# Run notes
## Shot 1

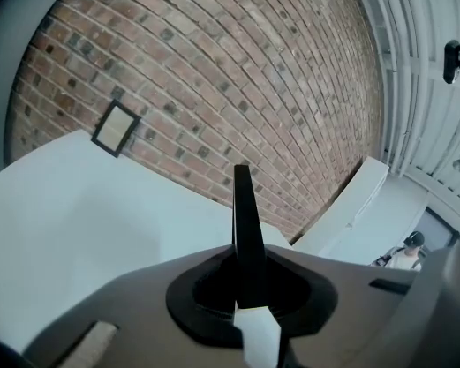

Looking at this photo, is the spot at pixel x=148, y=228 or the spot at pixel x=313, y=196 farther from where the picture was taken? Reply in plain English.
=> Of the spot at pixel x=148, y=228 and the spot at pixel x=313, y=196, the one sitting further away is the spot at pixel x=313, y=196.
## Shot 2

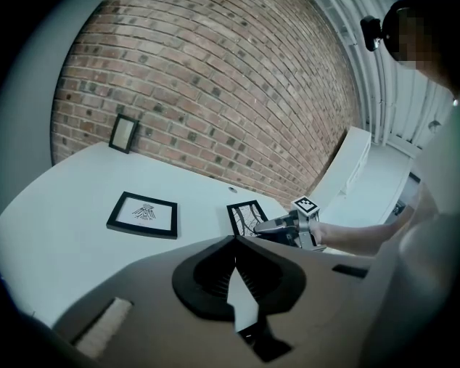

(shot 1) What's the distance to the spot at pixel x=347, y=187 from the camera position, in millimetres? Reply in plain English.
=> From the lens, the spot at pixel x=347, y=187 is about 1097 mm away.
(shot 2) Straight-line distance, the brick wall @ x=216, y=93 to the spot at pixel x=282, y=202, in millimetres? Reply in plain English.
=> The segment joining the brick wall @ x=216, y=93 and the spot at pixel x=282, y=202 has a length of 1109 mm.
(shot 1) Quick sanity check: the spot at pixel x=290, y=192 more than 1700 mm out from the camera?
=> No.
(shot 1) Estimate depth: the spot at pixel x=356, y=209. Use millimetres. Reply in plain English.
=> Seen from the camera, the spot at pixel x=356, y=209 lies at a depth of 967 mm.
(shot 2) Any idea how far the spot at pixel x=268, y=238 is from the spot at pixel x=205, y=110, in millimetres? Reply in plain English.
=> The real-world distance between the spot at pixel x=268, y=238 and the spot at pixel x=205, y=110 is approximately 564 mm.
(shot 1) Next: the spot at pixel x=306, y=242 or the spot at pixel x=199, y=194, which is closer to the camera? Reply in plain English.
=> Of the spot at pixel x=199, y=194 and the spot at pixel x=306, y=242, the one nearer the lens is the spot at pixel x=199, y=194.
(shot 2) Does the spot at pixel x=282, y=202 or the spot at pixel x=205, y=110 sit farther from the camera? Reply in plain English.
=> Of the spot at pixel x=282, y=202 and the spot at pixel x=205, y=110, the more distant from the viewpoint is the spot at pixel x=282, y=202.
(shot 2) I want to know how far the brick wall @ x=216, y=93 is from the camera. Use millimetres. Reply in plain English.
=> From where the picture was taken, the brick wall @ x=216, y=93 is about 416 mm away.
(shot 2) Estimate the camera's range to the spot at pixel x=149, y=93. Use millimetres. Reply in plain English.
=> The z-distance from the camera to the spot at pixel x=149, y=93 is 323 mm.
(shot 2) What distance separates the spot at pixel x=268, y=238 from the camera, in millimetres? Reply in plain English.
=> The distance from the camera to the spot at pixel x=268, y=238 is 276 mm.
